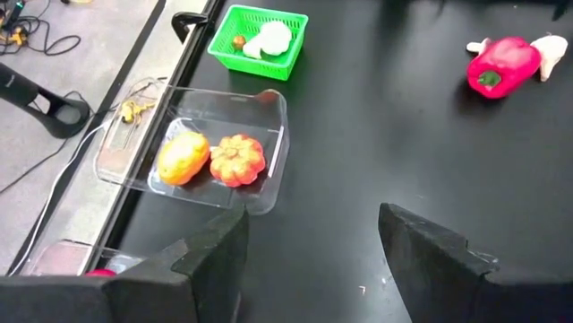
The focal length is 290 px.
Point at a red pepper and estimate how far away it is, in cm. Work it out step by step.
Pixel: (508, 62)
Opposite edges: (486, 47), (519, 84)
Size in the image = sqrt((519 - 486)^2 + (84 - 47)^2) = 50 px
Physical size ≈ 7.0 cm
Distance from the camera = focal length * physical size / size in the image = 290 * 7.0 / 50 = 40.6 cm
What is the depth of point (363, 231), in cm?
41.8
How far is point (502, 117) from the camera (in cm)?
44.4
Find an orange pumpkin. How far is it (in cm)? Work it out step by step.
Pixel: (237, 158)
Opposite edges: (210, 165), (262, 155)
Size in the image = sqrt((262 - 210)^2 + (165 - 155)^2) = 53 px
Physical size ≈ 7.8 cm
Distance from the camera = focal length * physical size / size in the image = 290 * 7.8 / 53 = 42.7 cm
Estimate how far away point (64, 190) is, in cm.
154.0
